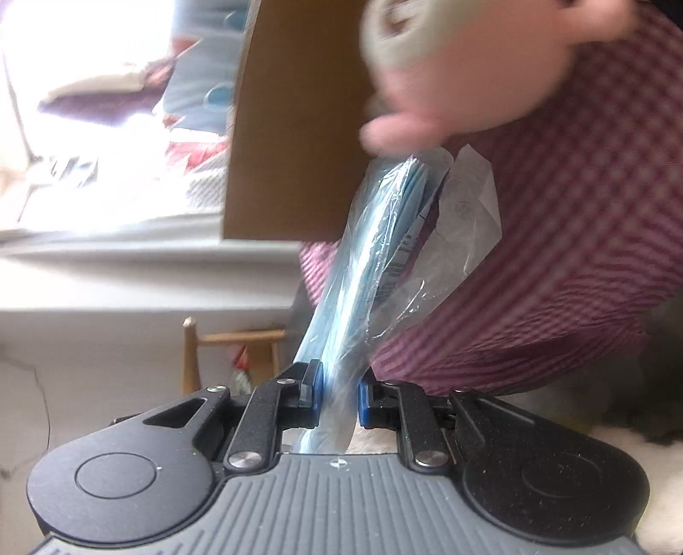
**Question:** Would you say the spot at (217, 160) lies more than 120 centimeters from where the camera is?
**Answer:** Yes.

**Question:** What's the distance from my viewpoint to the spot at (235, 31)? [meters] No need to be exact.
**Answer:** 1.17 meters.

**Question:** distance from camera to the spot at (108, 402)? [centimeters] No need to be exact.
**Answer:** 119 centimeters.

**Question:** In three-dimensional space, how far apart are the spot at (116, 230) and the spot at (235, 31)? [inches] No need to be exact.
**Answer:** 46 inches.

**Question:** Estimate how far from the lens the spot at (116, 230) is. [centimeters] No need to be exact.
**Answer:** 103 centimeters.

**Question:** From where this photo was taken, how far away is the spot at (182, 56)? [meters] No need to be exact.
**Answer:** 1.21 meters.

